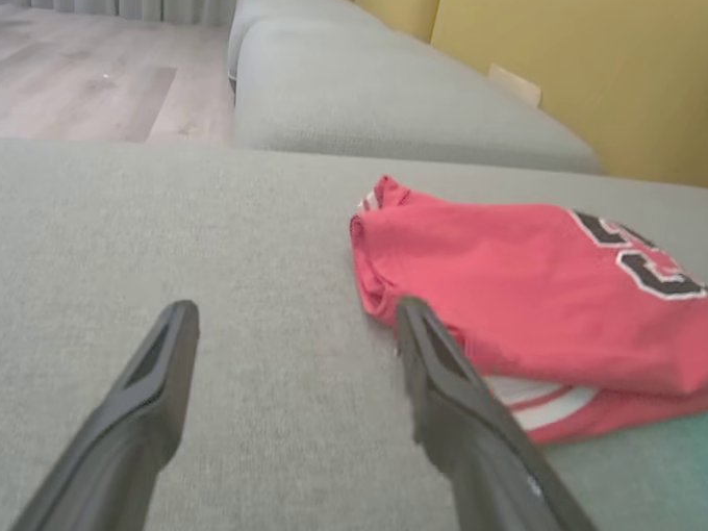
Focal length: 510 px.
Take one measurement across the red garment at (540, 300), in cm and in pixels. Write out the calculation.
Physical span ≈ 21.6 cm
Opposite edges: (381, 179), (688, 414)
Apparent span = sqrt((688 - 381)^2 + (414 - 179)^2) = 387 px
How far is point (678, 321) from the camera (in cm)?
27.0
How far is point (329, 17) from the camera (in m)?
1.658
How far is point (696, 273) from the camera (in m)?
0.367
